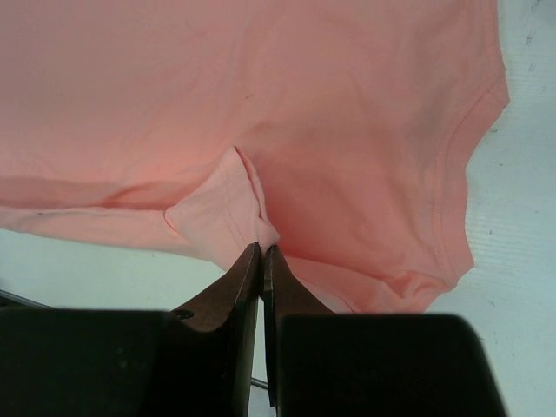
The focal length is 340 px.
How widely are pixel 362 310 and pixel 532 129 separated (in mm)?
207

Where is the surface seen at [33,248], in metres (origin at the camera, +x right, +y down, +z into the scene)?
(-0.374, 0.052, 0.513)

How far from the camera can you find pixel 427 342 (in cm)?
3.4

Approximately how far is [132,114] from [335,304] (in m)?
0.304

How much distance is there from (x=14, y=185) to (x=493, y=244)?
597mm

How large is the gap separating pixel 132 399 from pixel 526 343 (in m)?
0.367

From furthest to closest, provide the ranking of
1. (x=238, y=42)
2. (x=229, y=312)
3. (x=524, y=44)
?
(x=238, y=42) > (x=524, y=44) > (x=229, y=312)

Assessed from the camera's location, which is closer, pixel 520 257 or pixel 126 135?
pixel 520 257

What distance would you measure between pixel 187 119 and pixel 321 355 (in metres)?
0.359

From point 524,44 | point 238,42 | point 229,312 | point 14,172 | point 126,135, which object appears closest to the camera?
point 229,312

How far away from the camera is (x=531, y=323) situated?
0.956 ft

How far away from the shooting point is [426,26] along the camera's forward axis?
262 millimetres

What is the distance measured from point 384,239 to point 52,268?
1.589ft

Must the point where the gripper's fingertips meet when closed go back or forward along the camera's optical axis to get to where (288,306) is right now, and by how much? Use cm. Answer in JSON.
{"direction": "back", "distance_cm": 6.8}

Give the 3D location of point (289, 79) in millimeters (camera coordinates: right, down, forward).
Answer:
(10, -123, 310)

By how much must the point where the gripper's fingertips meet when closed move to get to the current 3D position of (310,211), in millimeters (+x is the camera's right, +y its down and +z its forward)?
(38, -19, 185)

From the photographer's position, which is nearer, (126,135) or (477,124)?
(477,124)

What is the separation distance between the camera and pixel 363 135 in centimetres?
29.9

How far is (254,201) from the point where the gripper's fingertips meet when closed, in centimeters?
7.7

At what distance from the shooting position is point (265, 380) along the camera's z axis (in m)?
0.063

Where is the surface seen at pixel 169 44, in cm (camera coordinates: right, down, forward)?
(-11.0, -17.2, 34.4)

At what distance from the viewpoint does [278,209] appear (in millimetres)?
346

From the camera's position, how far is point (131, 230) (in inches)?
16.31

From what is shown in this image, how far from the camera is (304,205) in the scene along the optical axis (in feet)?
1.100

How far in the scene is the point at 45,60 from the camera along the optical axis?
1.338 ft

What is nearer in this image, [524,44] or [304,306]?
[304,306]

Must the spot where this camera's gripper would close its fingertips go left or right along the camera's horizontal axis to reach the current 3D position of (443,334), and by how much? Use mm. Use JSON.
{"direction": "right", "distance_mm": 23}
